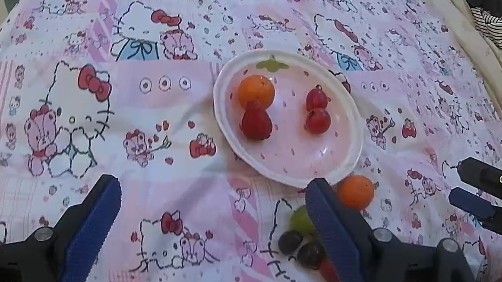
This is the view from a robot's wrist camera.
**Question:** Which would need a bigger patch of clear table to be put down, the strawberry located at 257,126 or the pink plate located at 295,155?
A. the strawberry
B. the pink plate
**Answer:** B

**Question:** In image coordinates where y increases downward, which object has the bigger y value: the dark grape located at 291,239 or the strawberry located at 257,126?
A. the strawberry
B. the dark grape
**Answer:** B

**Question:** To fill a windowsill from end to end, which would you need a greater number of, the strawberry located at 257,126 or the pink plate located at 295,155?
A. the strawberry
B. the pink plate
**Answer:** A

